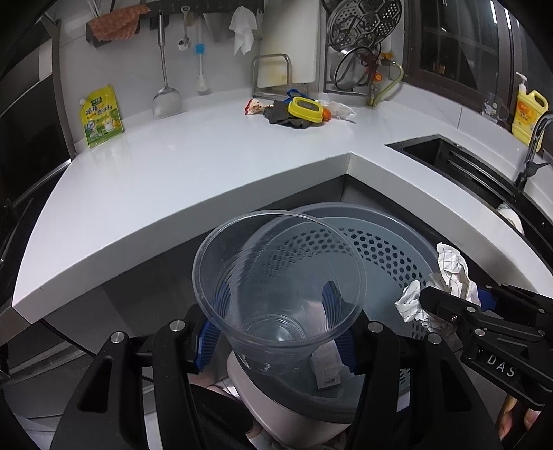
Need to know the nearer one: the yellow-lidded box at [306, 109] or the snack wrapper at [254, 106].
the yellow-lidded box
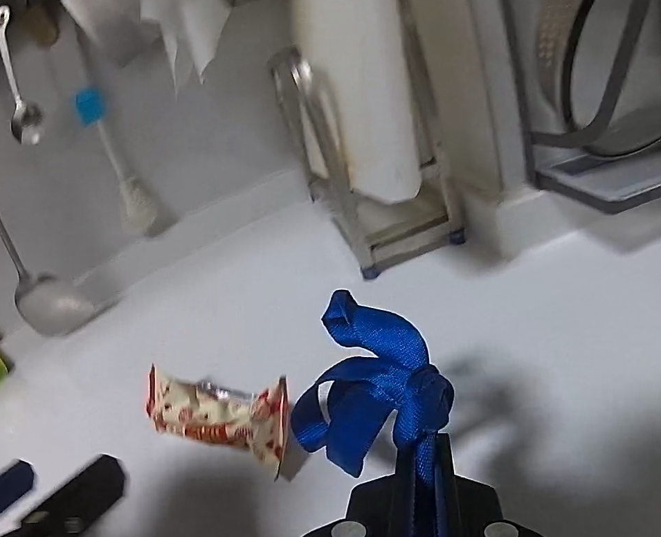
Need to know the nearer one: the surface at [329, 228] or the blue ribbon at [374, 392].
the blue ribbon at [374, 392]
